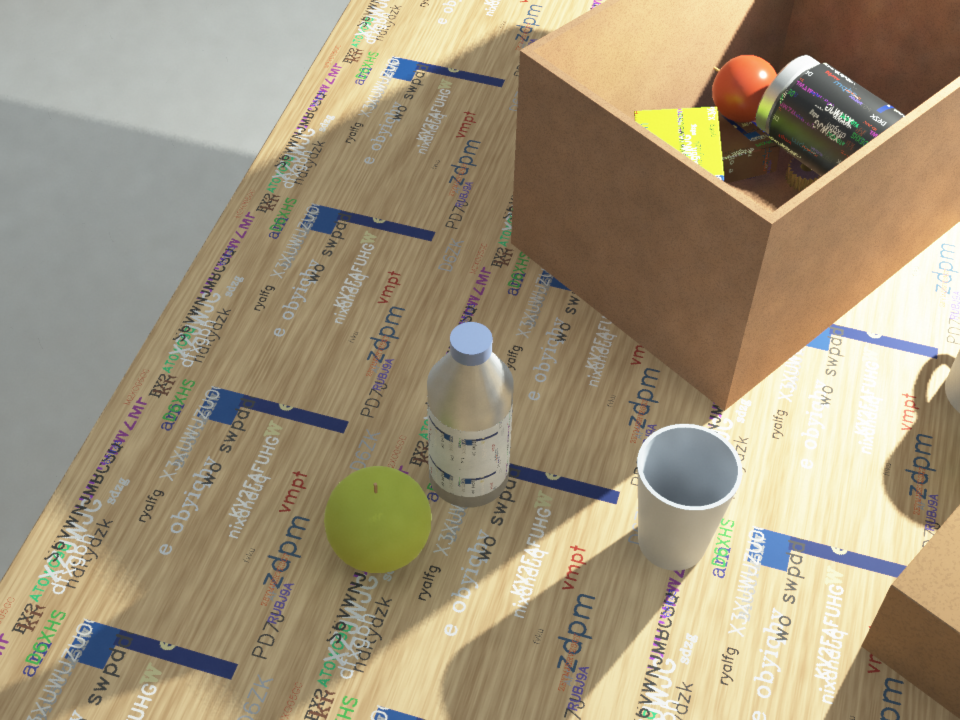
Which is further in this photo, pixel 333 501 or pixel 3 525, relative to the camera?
pixel 3 525

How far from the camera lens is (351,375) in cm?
117.0

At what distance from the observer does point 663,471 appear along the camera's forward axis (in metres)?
1.045

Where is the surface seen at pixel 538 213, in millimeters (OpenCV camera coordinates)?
(51, -128, 1209)

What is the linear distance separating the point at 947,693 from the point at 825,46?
0.668 metres

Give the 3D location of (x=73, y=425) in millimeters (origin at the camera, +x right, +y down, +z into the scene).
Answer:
(-597, 96, 2029)

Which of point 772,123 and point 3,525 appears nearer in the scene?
point 772,123

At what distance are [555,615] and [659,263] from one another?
294mm

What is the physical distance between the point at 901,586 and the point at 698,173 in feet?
1.070

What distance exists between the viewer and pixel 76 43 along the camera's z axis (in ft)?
8.494

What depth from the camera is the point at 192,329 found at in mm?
1199

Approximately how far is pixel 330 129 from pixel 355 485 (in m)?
0.480

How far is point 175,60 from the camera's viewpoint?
256.2 cm

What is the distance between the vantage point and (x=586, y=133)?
3.585 ft

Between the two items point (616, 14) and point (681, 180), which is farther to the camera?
point (616, 14)

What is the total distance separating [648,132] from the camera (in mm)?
1042

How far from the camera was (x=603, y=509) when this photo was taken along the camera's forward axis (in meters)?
1.089
